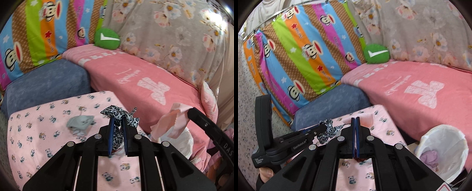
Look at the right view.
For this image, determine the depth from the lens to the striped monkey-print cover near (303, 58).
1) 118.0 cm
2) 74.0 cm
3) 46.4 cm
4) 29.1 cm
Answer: 2
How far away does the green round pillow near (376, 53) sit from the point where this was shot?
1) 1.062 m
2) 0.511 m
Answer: 1
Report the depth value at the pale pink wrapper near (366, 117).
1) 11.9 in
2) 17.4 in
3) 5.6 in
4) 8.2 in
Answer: 3
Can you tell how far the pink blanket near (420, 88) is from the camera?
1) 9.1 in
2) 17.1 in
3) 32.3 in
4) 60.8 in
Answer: 2
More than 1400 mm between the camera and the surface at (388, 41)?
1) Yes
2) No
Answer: 2
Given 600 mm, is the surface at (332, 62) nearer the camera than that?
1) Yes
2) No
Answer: 2
